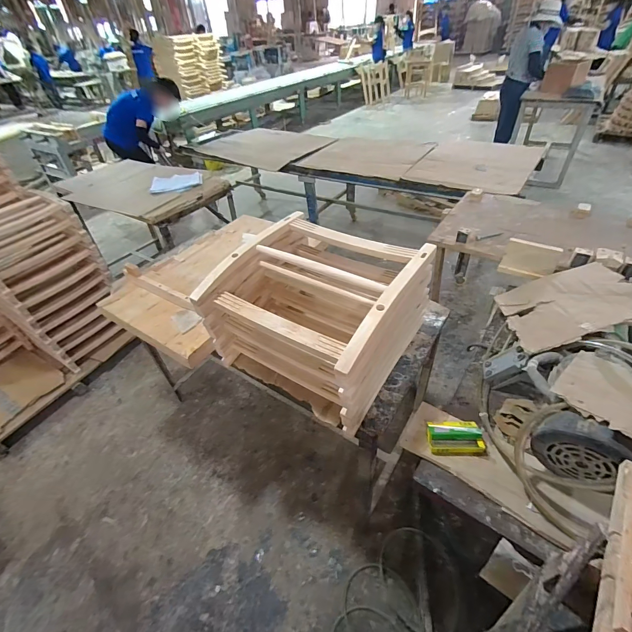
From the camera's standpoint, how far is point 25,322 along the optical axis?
1.605 meters

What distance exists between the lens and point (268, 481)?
1.506 m

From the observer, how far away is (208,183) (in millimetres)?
2139

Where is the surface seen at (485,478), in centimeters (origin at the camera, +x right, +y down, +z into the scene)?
(39.2, 37.5, 77.5)

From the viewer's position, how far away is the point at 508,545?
0.665m

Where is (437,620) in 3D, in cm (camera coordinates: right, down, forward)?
(40.7, 101.5, 111.5)

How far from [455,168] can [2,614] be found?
3.172 meters

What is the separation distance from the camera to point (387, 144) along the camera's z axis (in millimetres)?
2512

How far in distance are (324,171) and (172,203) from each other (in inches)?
42.62

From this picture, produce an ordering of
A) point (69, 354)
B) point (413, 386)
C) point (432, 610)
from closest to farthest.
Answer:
1. point (432, 610)
2. point (413, 386)
3. point (69, 354)

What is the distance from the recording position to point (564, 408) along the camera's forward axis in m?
0.669

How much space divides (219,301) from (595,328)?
35.30 inches

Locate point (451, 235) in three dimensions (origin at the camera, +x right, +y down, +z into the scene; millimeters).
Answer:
(562, -335, 1386)

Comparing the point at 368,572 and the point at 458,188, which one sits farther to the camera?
the point at 458,188

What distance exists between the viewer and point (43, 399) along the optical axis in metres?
1.801

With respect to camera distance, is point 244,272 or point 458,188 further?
point 458,188

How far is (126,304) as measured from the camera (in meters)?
1.175

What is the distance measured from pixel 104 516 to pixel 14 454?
25.93 inches

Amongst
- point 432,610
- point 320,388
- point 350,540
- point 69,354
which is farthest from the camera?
point 69,354

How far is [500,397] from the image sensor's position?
0.931m

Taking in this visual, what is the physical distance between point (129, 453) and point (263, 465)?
2.261 ft

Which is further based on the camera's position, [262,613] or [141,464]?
[141,464]

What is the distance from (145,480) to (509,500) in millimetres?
1509
